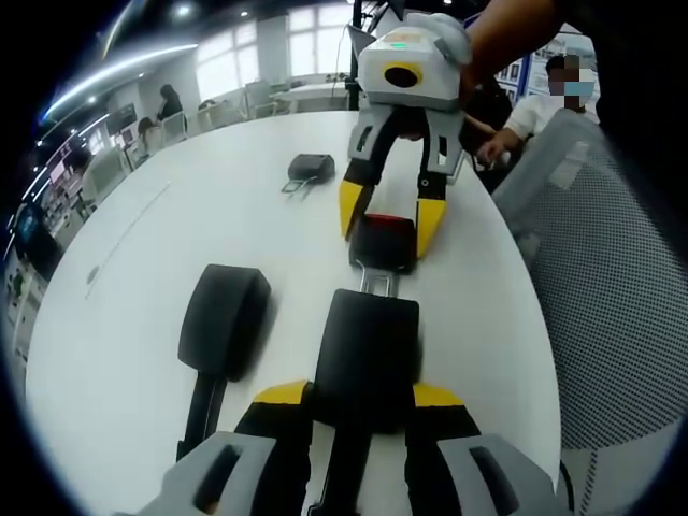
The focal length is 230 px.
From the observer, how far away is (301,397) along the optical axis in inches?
3.51

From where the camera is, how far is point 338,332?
0.120m

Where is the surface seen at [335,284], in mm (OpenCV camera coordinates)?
(-14, 6, 168)

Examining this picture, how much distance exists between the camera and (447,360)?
13.1 cm

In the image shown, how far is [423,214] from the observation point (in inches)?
6.70

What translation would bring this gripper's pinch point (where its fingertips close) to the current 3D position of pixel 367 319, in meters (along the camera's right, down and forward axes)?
(0.003, -0.035, 0.007)

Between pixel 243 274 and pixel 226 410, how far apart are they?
90mm

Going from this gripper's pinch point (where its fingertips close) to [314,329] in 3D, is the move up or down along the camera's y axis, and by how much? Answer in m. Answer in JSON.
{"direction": "up", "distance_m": 0.024}

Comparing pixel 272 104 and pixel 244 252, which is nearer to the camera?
pixel 244 252

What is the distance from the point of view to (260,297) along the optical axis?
0.143m

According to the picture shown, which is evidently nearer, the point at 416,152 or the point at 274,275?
the point at 274,275

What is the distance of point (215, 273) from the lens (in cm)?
13.8

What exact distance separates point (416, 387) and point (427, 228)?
122mm

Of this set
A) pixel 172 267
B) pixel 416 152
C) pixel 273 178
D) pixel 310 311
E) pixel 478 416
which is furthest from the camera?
pixel 416 152

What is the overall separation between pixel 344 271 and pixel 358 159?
10.0 centimetres

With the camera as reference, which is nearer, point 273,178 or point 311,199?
point 311,199

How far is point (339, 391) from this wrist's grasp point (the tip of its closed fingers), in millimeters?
24

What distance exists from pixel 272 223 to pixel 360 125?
0.420 feet

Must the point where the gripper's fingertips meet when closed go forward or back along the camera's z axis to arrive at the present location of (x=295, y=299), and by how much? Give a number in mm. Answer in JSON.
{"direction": "forward", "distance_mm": 44}

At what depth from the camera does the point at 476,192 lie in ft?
0.855

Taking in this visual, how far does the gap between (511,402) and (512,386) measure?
1.2 cm

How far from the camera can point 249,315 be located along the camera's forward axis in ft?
0.427

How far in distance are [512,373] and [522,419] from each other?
36 mm

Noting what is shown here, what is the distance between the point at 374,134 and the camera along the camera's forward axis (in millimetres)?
174

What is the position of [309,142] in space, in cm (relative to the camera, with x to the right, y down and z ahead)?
(-8.7, -25.7, 37.7)

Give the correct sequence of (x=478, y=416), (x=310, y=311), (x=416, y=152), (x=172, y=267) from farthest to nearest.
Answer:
(x=416, y=152)
(x=172, y=267)
(x=310, y=311)
(x=478, y=416)

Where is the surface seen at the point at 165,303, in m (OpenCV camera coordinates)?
(-0.171, 0.025, 0.153)
